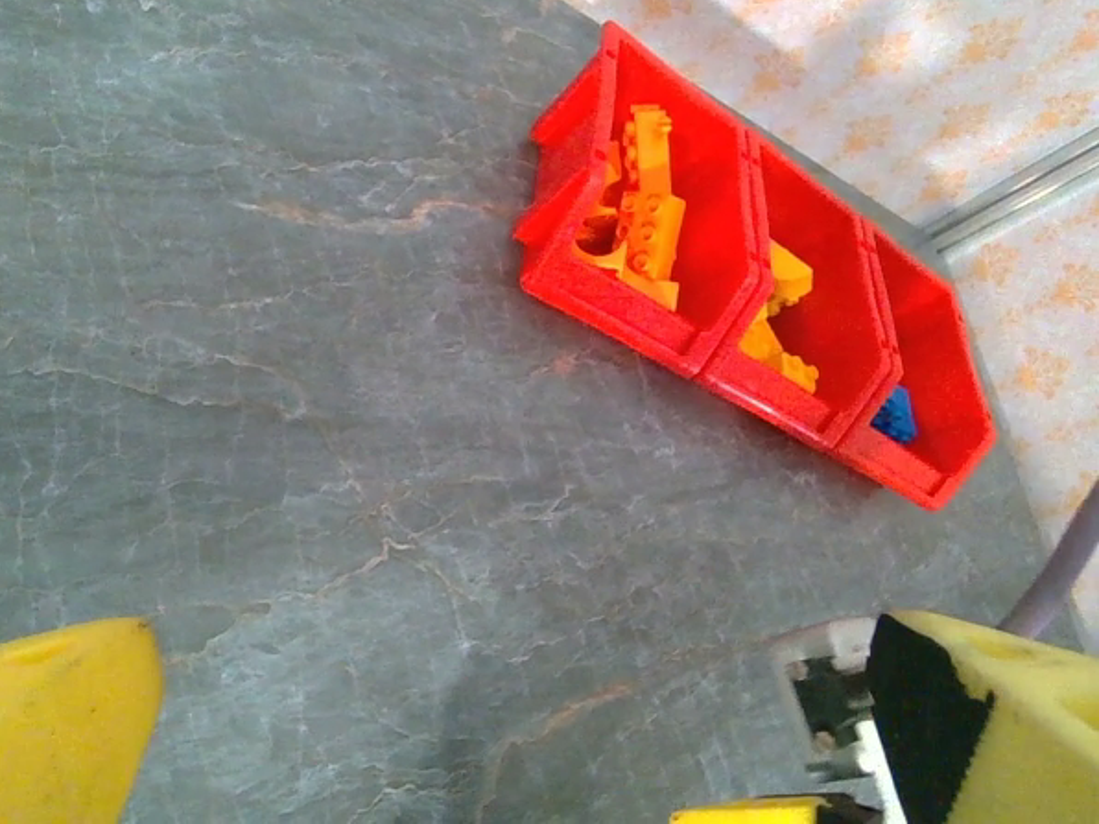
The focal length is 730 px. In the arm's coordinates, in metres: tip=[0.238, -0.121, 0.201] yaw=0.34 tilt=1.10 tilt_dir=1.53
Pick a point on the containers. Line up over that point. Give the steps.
Containers: at (605, 292)
Spot straight below the gripper: (166, 738)
Error right in the picture ≈ 0.165 m
Error up in the picture ≈ 0.216 m
Picture right, in the arm's axes = (cos(yaw), sin(yaw)) = (cos(0.34), sin(0.34)) = (0.943, 0.333)
Picture up, in the arm's axes = (-sin(yaw), cos(yaw)) = (-0.333, 0.943)
Move = error right · picture right + error up · picture up = 0.165 · (0.943, 0.333) + 0.216 · (-0.333, 0.943) = (0.084, 0.259) m
Target = tip + move = (0.238, -0.121) + (0.084, 0.259) = (0.322, 0.138) m
Distance to move = √(0.084² + 0.259²) = 0.272 m
Lined up already (within 0.02 m)? 0.272 ≥ 0.02, so no
